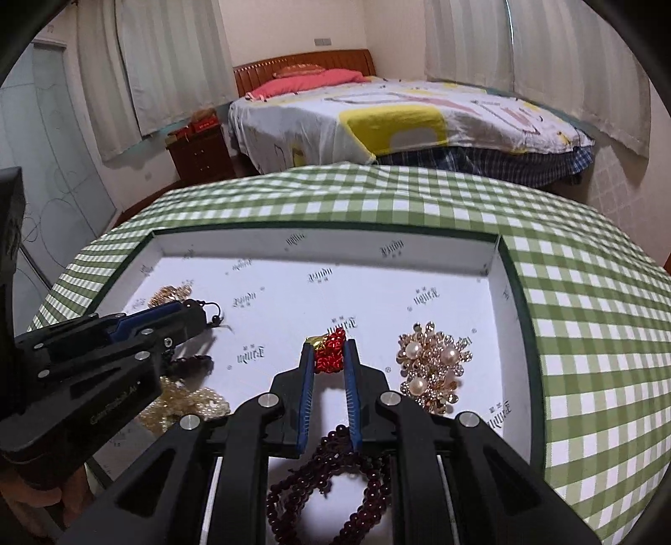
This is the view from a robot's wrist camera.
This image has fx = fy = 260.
I'd like the distance from the camera to the point at [222, 89].
1.551 m.
depth check: the point at [157, 111] beyond the red knotted ornament at [330, 350]? Reply YES or NO.
YES.
Range to the point at [144, 393]?
0.070 m.
What's the length of the vector from the point at [286, 421] to the point at [201, 169]?
2.183 m.
Order the point at [201, 169] and the point at [286, 421] by distance to the camera: which is closest?
The point at [286, 421].
In this picture, how far from the camera is the point at [488, 314]?
0.143 m.
What distance is there between the red knotted ornament at [330, 350] and the point at [144, 393]?
0.087 m.
